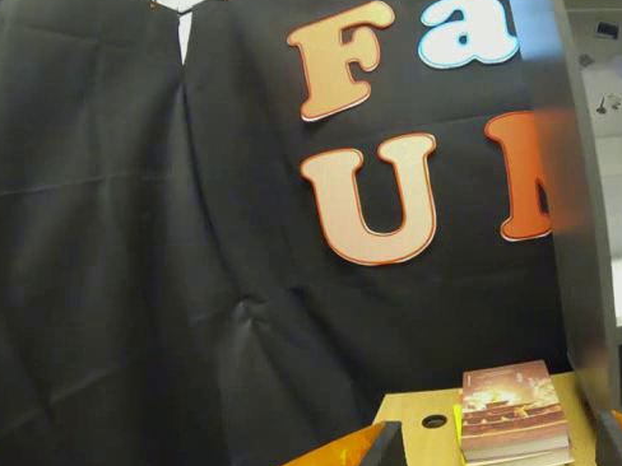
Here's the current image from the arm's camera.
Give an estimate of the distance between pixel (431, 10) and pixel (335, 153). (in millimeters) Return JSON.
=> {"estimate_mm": 467}
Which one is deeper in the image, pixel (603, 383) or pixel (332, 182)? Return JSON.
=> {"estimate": "pixel (332, 182)"}
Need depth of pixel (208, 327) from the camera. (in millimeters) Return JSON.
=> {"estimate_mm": 966}
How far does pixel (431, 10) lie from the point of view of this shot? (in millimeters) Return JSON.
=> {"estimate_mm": 860}
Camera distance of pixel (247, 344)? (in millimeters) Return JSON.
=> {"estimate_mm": 1026}
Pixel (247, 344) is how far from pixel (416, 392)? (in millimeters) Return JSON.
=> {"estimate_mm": 452}
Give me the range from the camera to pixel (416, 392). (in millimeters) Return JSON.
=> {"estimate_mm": 962}
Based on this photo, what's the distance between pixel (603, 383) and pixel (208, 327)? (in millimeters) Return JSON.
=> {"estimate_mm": 844}
